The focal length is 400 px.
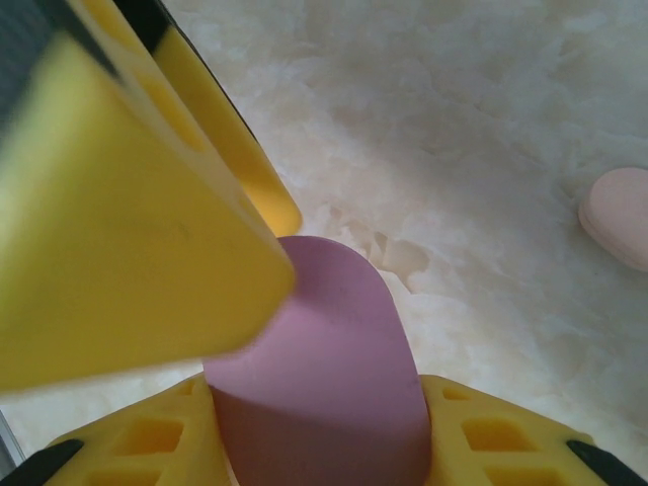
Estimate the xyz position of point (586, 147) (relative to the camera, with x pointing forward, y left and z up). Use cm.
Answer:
(24.3, -16.2, 6.2)

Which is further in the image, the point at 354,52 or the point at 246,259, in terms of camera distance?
the point at 354,52

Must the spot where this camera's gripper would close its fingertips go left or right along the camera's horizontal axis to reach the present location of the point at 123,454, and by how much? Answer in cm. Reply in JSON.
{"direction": "left", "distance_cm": 3.2}

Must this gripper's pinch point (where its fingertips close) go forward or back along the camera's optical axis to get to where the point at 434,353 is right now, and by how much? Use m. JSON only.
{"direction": "forward", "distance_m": 0.139}

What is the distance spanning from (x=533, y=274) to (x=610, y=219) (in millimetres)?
48

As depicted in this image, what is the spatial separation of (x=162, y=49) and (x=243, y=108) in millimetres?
237

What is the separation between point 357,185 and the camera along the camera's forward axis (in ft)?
0.90

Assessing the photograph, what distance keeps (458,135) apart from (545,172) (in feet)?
0.19

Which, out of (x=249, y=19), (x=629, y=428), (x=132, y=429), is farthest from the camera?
(x=249, y=19)

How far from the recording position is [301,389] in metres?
0.07

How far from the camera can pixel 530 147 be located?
25.2cm

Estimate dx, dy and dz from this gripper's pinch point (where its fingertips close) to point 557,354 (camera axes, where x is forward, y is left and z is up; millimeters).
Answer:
(123, -127, -24)

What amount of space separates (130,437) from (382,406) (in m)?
0.04

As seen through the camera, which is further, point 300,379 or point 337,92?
point 337,92

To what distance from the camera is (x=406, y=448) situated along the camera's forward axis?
0.201 feet

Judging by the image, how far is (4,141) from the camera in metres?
0.03

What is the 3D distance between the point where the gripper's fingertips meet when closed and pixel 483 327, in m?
0.16

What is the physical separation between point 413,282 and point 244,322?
20.5 centimetres

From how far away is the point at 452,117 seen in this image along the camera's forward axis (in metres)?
0.27

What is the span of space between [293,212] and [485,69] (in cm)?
23.4

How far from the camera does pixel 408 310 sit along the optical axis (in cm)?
24.3

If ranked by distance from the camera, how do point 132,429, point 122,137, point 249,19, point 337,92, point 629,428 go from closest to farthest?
point 122,137
point 132,429
point 629,428
point 337,92
point 249,19

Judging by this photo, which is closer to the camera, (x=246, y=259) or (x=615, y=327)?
(x=246, y=259)

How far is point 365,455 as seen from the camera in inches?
2.75

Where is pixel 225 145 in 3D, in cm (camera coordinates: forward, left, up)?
(10.4, 2.6, 2.7)

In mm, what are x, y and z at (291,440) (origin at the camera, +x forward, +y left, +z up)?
(71, 6, -35)

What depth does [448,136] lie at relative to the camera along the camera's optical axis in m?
0.27
